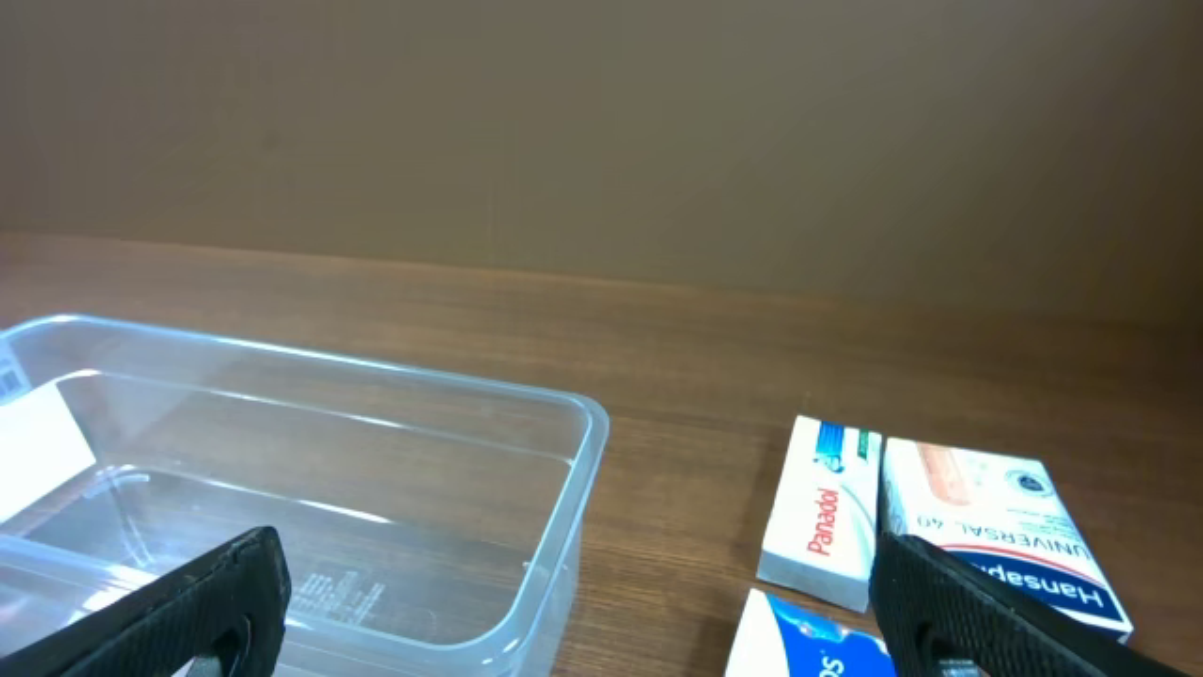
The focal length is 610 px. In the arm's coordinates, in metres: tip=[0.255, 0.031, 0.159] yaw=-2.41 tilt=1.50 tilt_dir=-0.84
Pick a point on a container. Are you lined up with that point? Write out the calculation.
Container: at (185, 439)
Going straight down, the gripper lands: below the image
Gap right in the image ≈ -0.227 m
Gap up in the image ≈ 0.201 m
Image right, in the arm's axes = (cos(yaw), sin(yaw)) = (cos(-2.41), sin(-2.41)) = (-0.744, -0.668)
Image up, in the arm's axes = (-sin(yaw), cos(yaw)) = (0.668, -0.744)
Move = gap right × image right + gap up × image up = -0.227 × (-0.744, -0.668) + 0.201 × (0.668, -0.744) = (0.303, 0.002) m
Goal = tip + move = (0.255, 0.031) + (0.303, 0.002) = (0.558, 0.033) m
Distance to move = √(0.303² + 0.002²) = 0.303 m
Lined up (within 0.02 m)? 0.303 ≥ 0.02, so no
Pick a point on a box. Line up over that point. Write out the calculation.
Box: at (820, 535)
Going straight down, the gripper lands: below the image
Gap right in the image ≈ 0.113 m
Gap up in the image ≈ 0.146 m
Image right, in the arm's axes = (cos(yaw), sin(yaw)) = (cos(-2.41), sin(-2.41)) = (-0.744, -0.668)
Image up, in the arm's axes = (-sin(yaw), cos(yaw)) = (0.668, -0.744)
Move = gap right × image right + gap up × image up = 0.113 × (-0.744, -0.668) + 0.146 × (0.668, -0.744) = (0.013, -0.184) m
Goal = tip + move = (0.255, 0.031) + (0.013, -0.184) = (0.268, -0.153) m
Distance to move = √(0.013² + (-0.184)²) = 0.184 m
Lined up already (within 0.02 m)? 0.184 ≥ 0.02, so no
